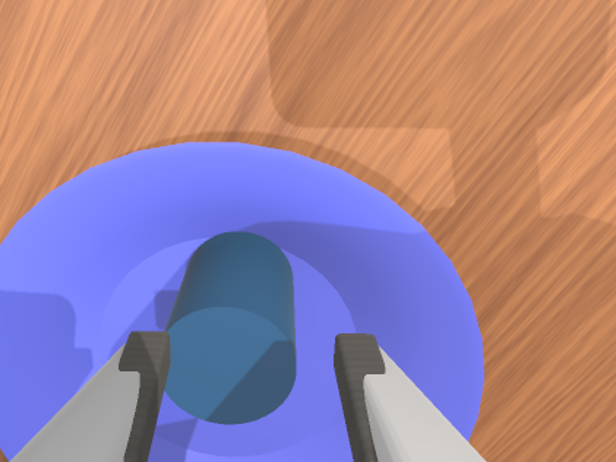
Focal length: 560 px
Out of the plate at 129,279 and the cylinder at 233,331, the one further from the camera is the plate.
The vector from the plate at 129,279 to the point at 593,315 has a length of 13.5 cm.
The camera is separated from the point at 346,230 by 14.4 cm.
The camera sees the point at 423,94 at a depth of 14.5 cm.
